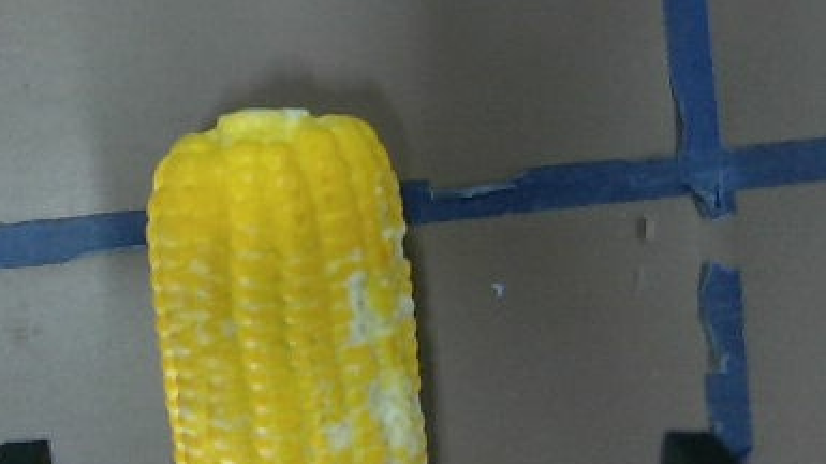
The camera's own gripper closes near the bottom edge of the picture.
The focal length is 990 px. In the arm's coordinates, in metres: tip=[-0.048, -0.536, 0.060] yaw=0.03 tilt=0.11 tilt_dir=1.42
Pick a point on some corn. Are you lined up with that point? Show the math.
Corn: at (282, 288)
Going straight down, the gripper lands at: (339, 421)
Offset right in the picture ~ -0.009 m
Offset up in the picture ~ 0.024 m
Picture right, in the arm's axes = (cos(yaw), sin(yaw)) = (cos(0.03), sin(0.03)) = (1.000, 0.030)
Picture up, in the arm's axes = (-sin(yaw), cos(yaw)) = (-0.030, 1.000)
Move = offset right * picture right + offset up * picture up = -0.009 * (1.000, 0.030) + 0.024 * (-0.030, 1.000) = (-0.010, 0.024) m
Target = tip + move = (-0.048, -0.536) + (-0.010, 0.024) = (-0.058, -0.512) m
Distance to move = sqrt((-0.010)**2 + 0.024**2) = 0.026 m
Lined up (within 0.02 m)? 0.026 >= 0.02, so no
